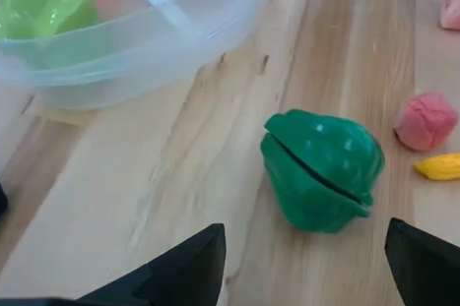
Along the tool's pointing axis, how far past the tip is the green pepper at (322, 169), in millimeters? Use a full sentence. Along where the gripper points, the separation between its tips and the green pepper at (322, 169) is 17 millimeters.
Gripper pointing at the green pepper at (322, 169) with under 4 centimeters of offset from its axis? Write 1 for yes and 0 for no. 1
